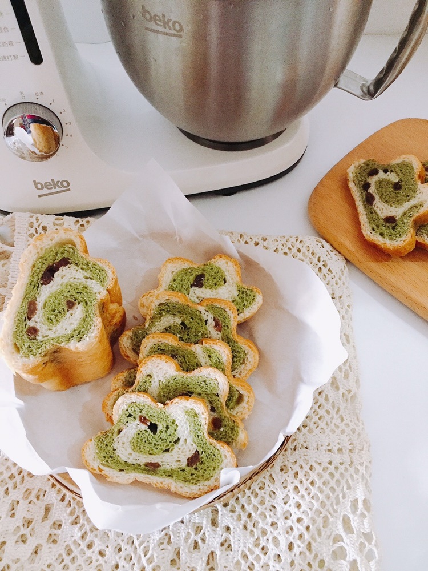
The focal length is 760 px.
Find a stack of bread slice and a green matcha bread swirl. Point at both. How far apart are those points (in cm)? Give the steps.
Stack of bread slice: at (181, 381), depth ≈ 56.2 cm
Green matcha bread swirl: at (159, 446), depth ≈ 54.8 cm
Offset across the image ≈ 4.7 cm
Depth offset = 56.2 - 54.8 = 1.4 cm
Distance = √(offset across the image² + depth offset²) = √(4.7² + 1.4²) = 4.9 cm
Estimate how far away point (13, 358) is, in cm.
54.2
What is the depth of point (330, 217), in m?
0.688
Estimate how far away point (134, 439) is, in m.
0.549
